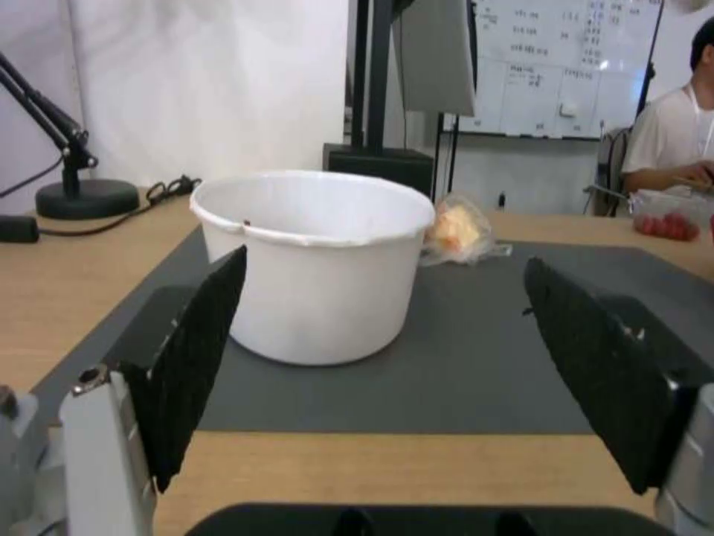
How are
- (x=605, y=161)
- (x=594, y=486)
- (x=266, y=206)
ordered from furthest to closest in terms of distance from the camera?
(x=605, y=161) → (x=266, y=206) → (x=594, y=486)

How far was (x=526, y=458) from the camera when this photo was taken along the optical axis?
24.1cm

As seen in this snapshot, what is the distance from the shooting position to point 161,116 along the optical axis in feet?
2.485

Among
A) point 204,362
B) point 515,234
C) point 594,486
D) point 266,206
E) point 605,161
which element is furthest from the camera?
point 605,161

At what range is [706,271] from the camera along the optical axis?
23.08 inches

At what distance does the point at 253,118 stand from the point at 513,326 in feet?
2.028

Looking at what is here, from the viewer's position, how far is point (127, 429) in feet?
0.232

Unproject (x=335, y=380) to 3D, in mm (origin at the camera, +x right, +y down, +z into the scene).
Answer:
(-17, 67, 292)

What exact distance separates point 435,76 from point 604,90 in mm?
2015

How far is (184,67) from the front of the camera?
73.8cm

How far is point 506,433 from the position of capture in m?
0.259

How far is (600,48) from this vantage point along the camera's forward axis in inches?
112.60

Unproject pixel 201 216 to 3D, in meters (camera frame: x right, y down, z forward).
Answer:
(-0.120, -0.031, 0.279)

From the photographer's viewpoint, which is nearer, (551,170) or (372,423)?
(372,423)

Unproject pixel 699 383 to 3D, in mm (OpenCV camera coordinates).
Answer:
(67, 17, 70)

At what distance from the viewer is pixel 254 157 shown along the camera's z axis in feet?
2.598

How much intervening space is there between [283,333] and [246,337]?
1.56 inches

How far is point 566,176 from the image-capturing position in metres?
3.304

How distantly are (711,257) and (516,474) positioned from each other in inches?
27.84

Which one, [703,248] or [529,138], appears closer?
[703,248]

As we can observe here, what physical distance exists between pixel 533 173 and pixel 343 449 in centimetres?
352.2

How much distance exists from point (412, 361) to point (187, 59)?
0.691 metres
